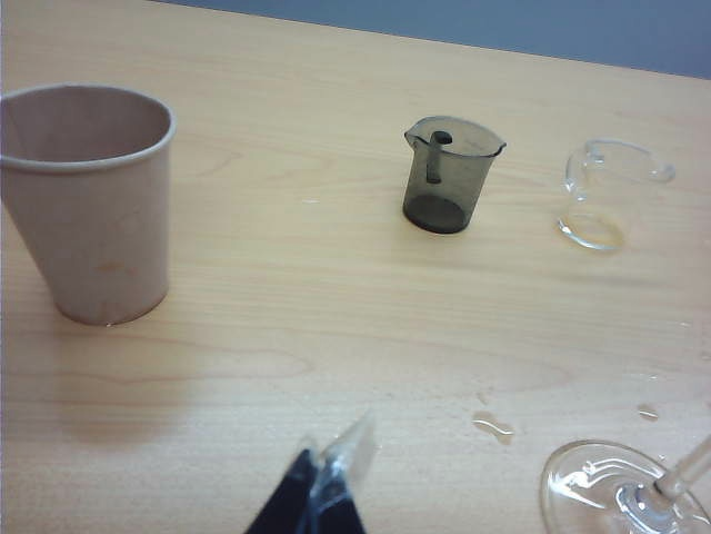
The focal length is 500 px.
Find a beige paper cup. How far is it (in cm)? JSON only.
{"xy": [84, 147], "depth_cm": 23.9}
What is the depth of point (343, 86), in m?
0.523
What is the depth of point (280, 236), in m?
0.318
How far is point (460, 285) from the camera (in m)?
0.309
